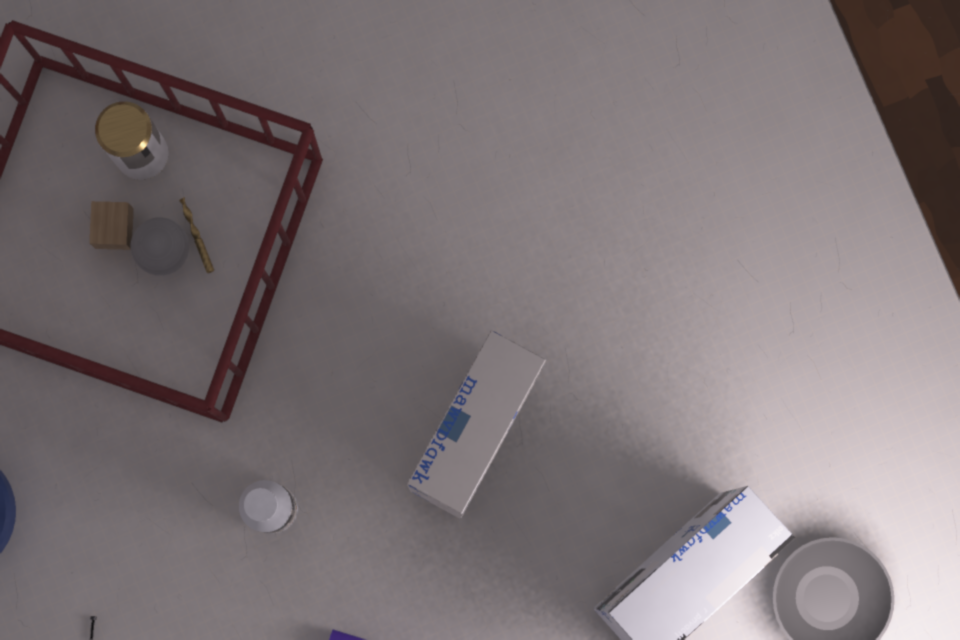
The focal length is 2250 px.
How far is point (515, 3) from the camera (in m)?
2.25
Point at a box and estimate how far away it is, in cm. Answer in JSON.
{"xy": [475, 424], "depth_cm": 198.2}
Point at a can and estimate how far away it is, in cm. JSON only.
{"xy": [131, 140], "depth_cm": 209.0}
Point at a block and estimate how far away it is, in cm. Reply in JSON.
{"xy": [111, 225], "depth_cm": 217.8}
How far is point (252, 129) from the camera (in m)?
2.22
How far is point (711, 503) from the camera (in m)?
2.16
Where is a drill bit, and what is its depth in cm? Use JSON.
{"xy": [197, 238], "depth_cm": 220.9}
